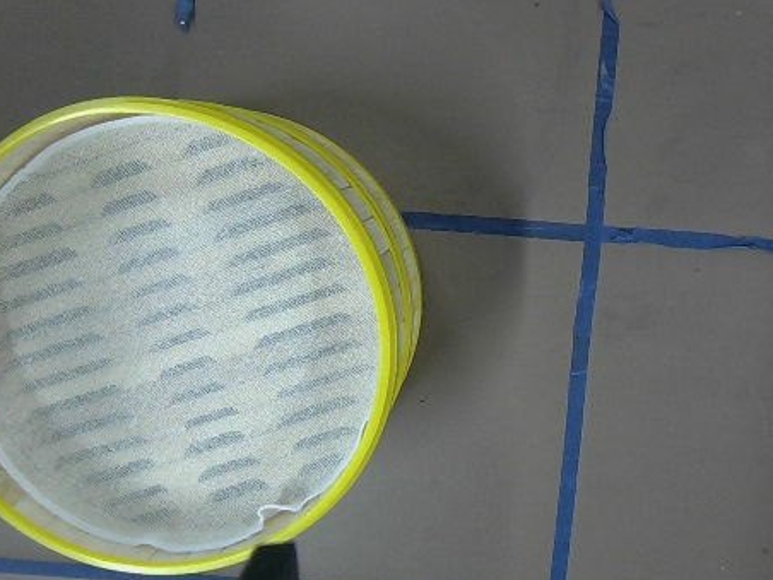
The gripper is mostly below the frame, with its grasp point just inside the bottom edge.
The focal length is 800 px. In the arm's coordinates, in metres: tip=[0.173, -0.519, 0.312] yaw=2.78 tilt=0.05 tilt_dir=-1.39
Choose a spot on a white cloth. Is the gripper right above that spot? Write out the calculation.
White cloth: pixel (115, 372)
Spot straight below the gripper: (511, 330)
Error right in the picture: about -0.197 m
Error up in the picture: about -0.004 m
Picture right, in the arm's axes = (cos(yaw), sin(yaw)) = (cos(2.78), sin(2.78)) = (-0.935, 0.354)
Picture up, in the arm's axes = (-sin(yaw), cos(yaw)) = (-0.354, -0.935)
Move = error right * picture right + error up * picture up = -0.197 * (-0.935, 0.354) + (-0.004) * (-0.354, -0.935) = (0.186, -0.066) m
Goal = tip + move = (0.173, -0.519) + (0.186, -0.066) = (0.359, -0.585) m
Distance to move = sqrt(0.186^2 + (-0.066)^2) = 0.197 m
Lined up (within 0.02 m)? 0.197 >= 0.02, so no
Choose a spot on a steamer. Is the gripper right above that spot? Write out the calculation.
Steamer: pixel (399, 307)
Spot straight below the gripper: (511, 330)
Error right in the picture: about -0.055 m
Error up in the picture: about 0.026 m
Picture right, in the arm's axes = (cos(yaw), sin(yaw)) = (cos(2.78), sin(2.78)) = (-0.935, 0.354)
Picture up, in the arm's axes = (-sin(yaw), cos(yaw)) = (-0.354, -0.935)
Move = error right * picture right + error up * picture up = -0.055 * (-0.935, 0.354) + 0.026 * (-0.354, -0.935) = (0.042, -0.044) m
Goal = tip + move = (0.173, -0.519) + (0.042, -0.044) = (0.215, -0.563) m
Distance to move = sqrt(0.042^2 + (-0.044)^2) = 0.061 m
Lined up (within 0.02 m)? 0.061 >= 0.02, so no
